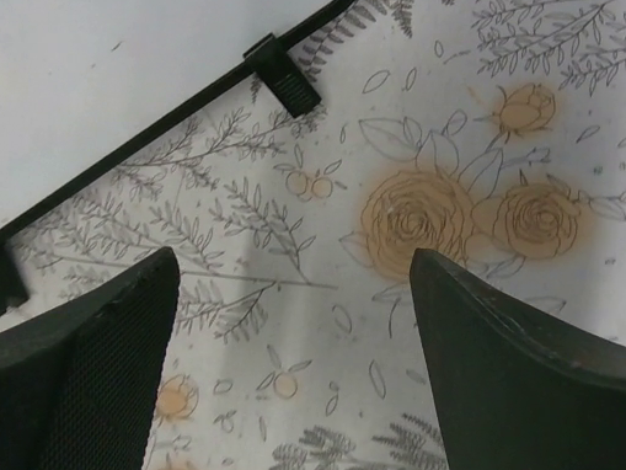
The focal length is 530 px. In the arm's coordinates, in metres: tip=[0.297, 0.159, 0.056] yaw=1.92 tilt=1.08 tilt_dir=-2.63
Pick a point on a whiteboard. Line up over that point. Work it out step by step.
Whiteboard: pixel (1, 25)
Going straight down, the gripper lands at: (340, 269)
Gap right in the image ≈ -0.089 m
Gap up in the image ≈ 0.074 m
Image right, in the arm's axes = (cos(yaw), sin(yaw)) = (cos(1.92), sin(1.92)) = (-0.342, 0.940)
Image up, in the arm's axes = (-sin(yaw), cos(yaw)) = (-0.940, -0.342)
Move = gap right * image right + gap up * image up = -0.089 * (-0.342, 0.940) + 0.074 * (-0.940, -0.342) = (-0.039, -0.109) m
New position = tip + move = (0.297, 0.159) + (-0.039, -0.109) = (0.258, 0.050) m
Length of the move = sqrt((-0.039)^2 + (-0.109)^2) = 0.116 m
Lined up before the move (within 0.02 m)? 0.116 >= 0.02, so no
